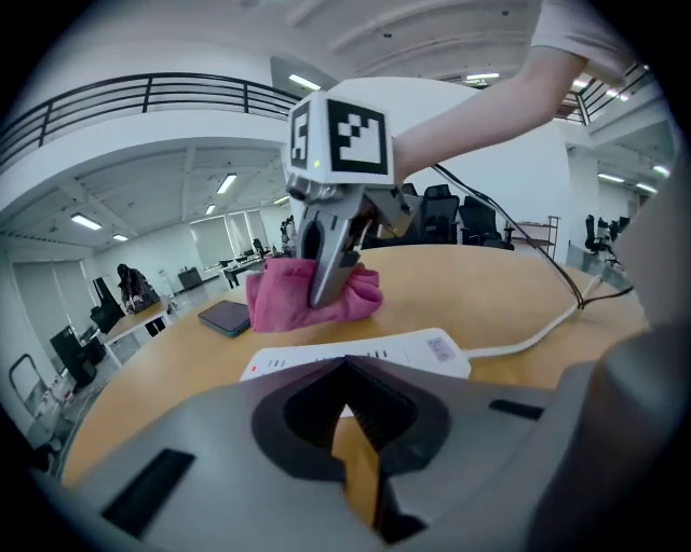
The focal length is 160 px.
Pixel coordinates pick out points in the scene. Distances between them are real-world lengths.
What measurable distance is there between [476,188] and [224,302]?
283.9 centimetres

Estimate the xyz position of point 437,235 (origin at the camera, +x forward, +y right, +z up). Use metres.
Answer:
(1.795, 1.125, 0.492)

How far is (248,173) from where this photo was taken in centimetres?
308.8

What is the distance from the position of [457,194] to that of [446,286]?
2464 mm

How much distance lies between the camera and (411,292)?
0.902ft

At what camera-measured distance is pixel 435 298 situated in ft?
0.804

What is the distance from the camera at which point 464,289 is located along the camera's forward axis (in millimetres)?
248

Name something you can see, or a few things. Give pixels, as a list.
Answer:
- cloth [283, 298]
- strip [362, 355]

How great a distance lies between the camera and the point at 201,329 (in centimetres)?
25.6

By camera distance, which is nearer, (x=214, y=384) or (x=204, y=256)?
(x=214, y=384)

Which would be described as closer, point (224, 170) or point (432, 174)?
point (432, 174)

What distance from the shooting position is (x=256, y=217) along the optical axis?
5653 mm

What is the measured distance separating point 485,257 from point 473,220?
80.90 inches

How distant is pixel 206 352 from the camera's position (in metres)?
0.194

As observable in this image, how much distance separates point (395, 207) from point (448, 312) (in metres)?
0.161

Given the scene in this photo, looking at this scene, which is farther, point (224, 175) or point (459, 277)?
point (224, 175)

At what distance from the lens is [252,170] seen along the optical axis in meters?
3.034

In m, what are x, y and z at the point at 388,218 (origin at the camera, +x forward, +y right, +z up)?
(0.159, 0.044, 0.059)
